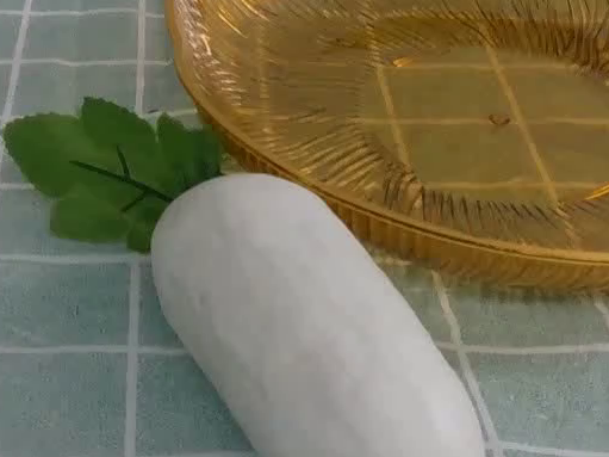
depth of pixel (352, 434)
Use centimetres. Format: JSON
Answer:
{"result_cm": 22.8}
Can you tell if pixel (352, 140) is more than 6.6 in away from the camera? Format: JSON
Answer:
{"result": true}
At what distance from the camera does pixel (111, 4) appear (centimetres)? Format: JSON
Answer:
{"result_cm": 45.5}
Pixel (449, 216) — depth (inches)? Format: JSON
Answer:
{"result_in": 14.0}
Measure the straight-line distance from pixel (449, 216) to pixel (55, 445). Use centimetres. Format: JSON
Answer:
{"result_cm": 15.3}
